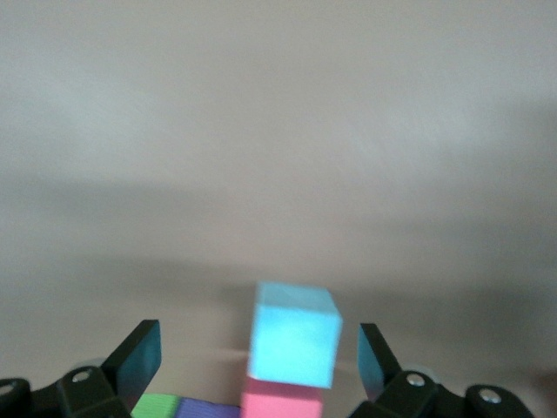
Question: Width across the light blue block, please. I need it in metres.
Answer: 0.065

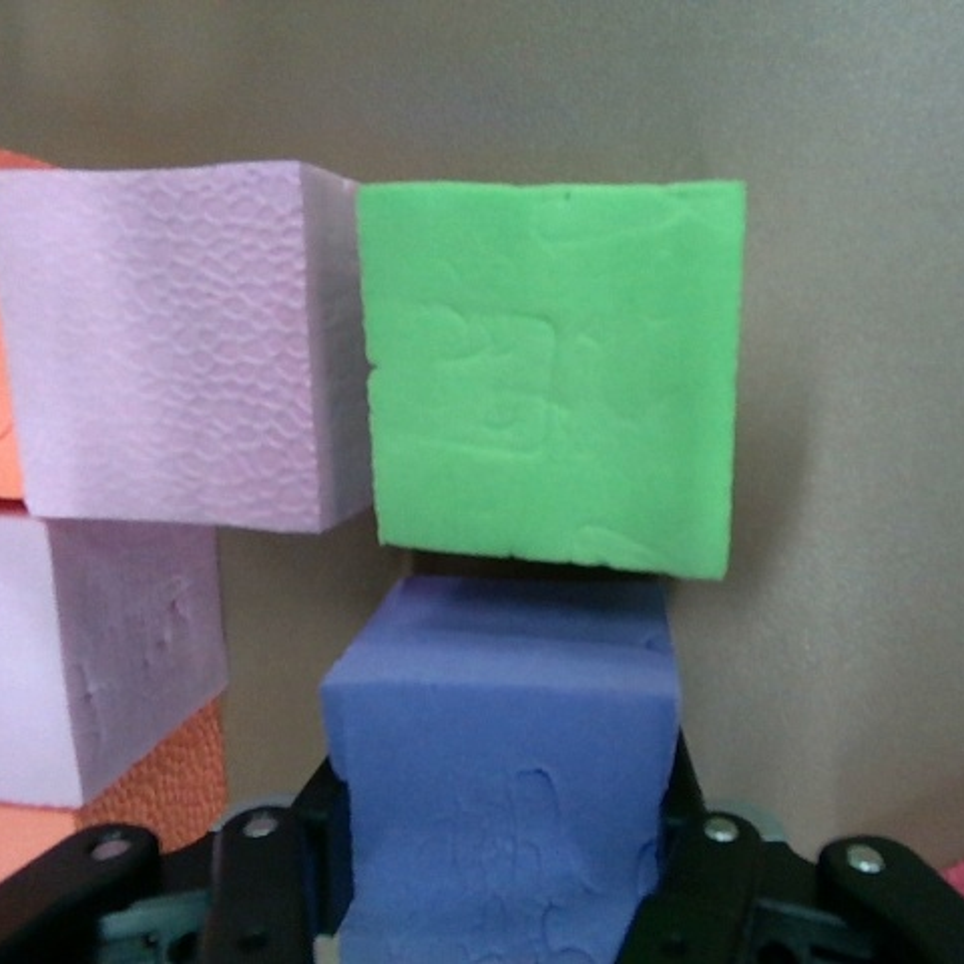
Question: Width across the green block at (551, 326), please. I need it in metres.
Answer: 0.057

